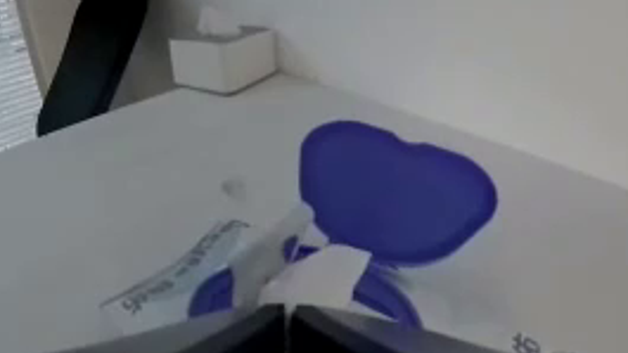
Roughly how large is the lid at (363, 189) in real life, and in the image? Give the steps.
Physical size ≈ 10.4 cm
Edges: (298, 168), (483, 229)
Size in pixels = sqrt((483 - 298)^2 + (229 - 168)^2) = 195 px
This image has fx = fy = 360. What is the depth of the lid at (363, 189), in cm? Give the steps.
Distance = focal length * physical size / size in pixels = 360 * 10.4 / 195 = 19.2 cm
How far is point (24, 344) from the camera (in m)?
0.164
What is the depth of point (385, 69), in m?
0.419
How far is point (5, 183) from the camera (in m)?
0.305
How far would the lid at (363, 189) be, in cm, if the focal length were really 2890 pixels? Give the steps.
Distance = focal length * physical size / size in pixels = 2890 * 10.4 / 195 = 154.1 cm
